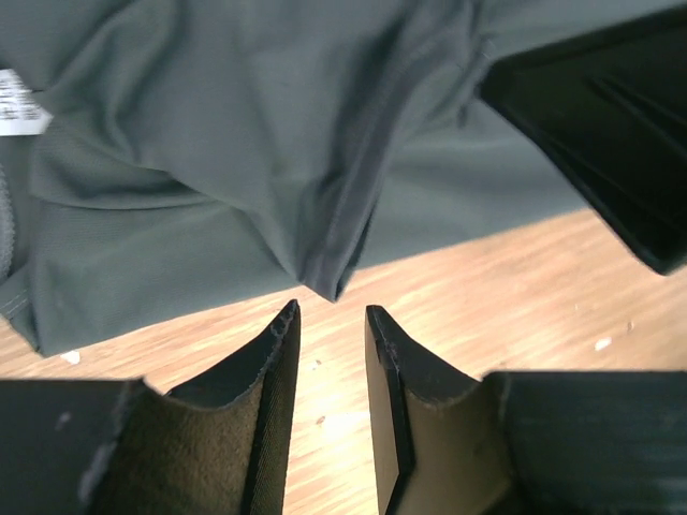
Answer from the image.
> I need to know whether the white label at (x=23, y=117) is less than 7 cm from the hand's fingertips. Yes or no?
No.
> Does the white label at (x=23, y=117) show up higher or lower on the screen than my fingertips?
Higher.
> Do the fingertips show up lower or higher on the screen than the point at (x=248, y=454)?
Higher.
